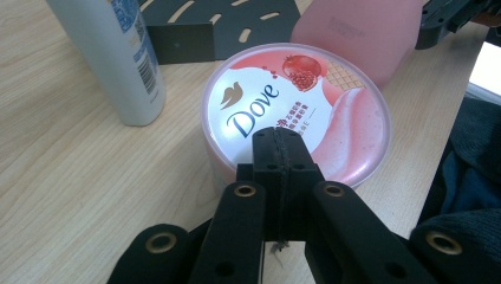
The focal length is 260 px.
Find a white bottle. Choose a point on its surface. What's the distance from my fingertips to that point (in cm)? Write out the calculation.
Where the fingertips would meet: at (272, 159), depth ≈ 11.4 cm
White bottle: at (102, 23), depth ≈ 13.1 cm
Forward = object depth - fingertip depth = 13.1 - 11.4 = 1.7 cm
Right of the fingertips ≈ -8.6 cm
Down from the fingertips ≈ -6.9 cm
Total distance = √(forward² + right² + down²) = √(1.7² + (-8.6)² + (-6.9)²) = 11.2 cm
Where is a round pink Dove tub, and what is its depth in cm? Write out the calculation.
Location: (284, 85)
Edge pixels: (202, 116), (389, 114)
Size in the image = √((389 - 202)² + (116 - 114)²) = 187 px
Physical size ≈ 8.3 cm
Depth = focal length × physical size / size in the image = 260 × 8.3 / 187 = 11.5 cm
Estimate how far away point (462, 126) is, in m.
0.279
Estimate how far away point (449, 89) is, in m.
0.242
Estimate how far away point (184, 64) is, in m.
0.240
